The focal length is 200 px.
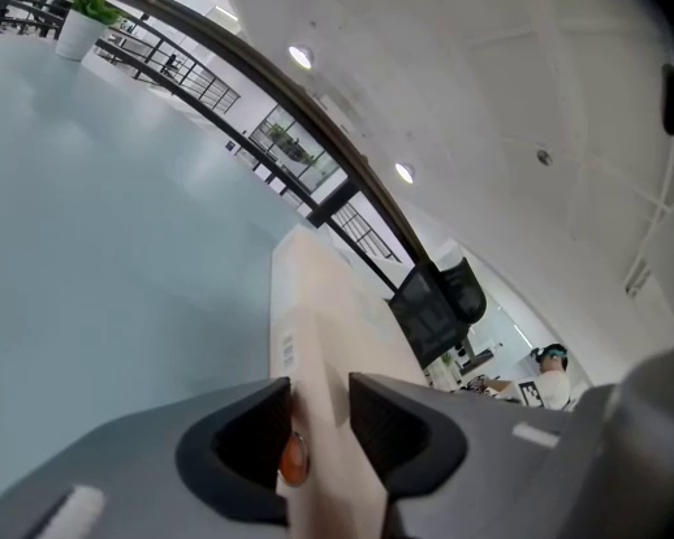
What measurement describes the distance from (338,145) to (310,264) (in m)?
0.555

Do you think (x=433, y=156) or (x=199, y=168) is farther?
(x=433, y=156)

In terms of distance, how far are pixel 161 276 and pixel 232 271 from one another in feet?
0.240

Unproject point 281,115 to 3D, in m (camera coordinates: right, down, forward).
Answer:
(-1.588, -4.845, 5.132)

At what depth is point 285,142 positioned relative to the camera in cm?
559.9

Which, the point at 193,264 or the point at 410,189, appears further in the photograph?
the point at 410,189

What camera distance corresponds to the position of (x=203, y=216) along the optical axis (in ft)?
0.640

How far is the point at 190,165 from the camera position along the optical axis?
0.774 ft

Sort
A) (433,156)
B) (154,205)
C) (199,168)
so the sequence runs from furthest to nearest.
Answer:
1. (433,156)
2. (199,168)
3. (154,205)

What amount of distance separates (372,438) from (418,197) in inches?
223.40

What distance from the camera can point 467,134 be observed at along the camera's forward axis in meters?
2.789

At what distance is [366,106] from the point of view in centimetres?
414.8

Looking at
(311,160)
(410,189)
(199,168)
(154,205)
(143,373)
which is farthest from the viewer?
(311,160)

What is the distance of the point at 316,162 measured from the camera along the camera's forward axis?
6.093 meters

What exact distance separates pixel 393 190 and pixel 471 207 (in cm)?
246.2

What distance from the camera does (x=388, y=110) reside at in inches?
148.21

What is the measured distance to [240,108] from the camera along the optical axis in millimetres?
4648

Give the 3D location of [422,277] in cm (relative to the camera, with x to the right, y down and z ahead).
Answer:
(36.4, 3.3, 81.6)

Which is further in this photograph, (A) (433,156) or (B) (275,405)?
(A) (433,156)

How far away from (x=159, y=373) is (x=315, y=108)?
0.687m

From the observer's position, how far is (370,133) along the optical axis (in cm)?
504.8

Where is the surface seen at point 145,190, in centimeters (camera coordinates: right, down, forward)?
(-18.8, -8.4, 13.7)

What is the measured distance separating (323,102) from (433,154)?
326.4cm
